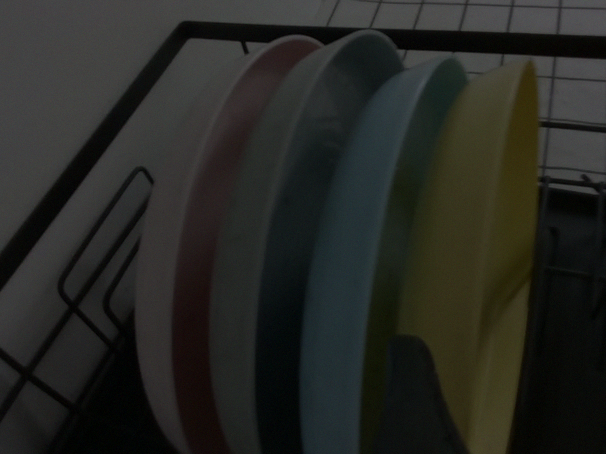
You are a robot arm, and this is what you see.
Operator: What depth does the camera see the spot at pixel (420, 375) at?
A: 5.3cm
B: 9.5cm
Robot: B
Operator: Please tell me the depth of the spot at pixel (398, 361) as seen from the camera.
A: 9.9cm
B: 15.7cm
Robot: A
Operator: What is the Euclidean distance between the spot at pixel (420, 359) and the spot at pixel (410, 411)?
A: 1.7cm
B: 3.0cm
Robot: A
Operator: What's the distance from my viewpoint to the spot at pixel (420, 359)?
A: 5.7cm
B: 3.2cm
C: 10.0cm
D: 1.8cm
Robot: C
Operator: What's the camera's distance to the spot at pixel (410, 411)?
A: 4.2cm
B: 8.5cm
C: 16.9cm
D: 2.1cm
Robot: B
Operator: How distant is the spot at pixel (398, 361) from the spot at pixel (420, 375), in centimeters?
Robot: 0.6cm
